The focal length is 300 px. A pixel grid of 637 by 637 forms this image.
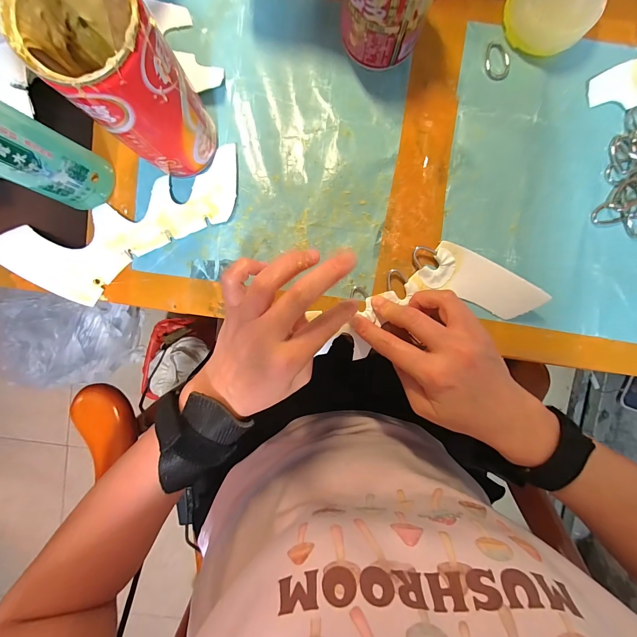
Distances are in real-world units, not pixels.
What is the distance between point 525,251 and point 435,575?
0.850 ft

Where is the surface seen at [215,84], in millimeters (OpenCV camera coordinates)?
(-85, -193, 248)

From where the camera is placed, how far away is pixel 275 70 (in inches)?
9.94

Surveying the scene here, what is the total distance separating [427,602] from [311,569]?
6.7cm

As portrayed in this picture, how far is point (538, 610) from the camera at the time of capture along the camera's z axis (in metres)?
0.161

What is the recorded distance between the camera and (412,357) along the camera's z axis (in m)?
0.226

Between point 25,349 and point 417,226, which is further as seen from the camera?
point 25,349

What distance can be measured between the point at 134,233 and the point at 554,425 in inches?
15.02

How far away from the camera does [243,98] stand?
0.255m

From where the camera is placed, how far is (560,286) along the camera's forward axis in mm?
273

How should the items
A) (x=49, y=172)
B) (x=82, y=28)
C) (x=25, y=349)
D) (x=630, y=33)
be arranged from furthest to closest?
(x=25, y=349) → (x=630, y=33) → (x=49, y=172) → (x=82, y=28)

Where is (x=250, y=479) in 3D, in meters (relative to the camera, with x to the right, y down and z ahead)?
(-0.080, 0.190, 0.354)

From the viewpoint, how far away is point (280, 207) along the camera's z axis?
26.6 cm

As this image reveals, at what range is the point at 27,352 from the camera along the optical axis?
0.839 metres

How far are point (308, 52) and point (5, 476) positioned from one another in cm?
158.7

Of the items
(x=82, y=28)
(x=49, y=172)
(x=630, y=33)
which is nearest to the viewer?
(x=82, y=28)

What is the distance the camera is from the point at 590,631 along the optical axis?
158mm

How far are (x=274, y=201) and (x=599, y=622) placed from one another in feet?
1.142

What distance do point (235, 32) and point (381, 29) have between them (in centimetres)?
12.4

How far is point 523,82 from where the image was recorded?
0.254 m

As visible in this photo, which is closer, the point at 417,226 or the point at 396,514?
the point at 396,514

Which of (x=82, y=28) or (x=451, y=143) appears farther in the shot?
(x=451, y=143)

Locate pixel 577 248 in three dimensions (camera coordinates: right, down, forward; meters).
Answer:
(0.232, -0.062, 0.269)
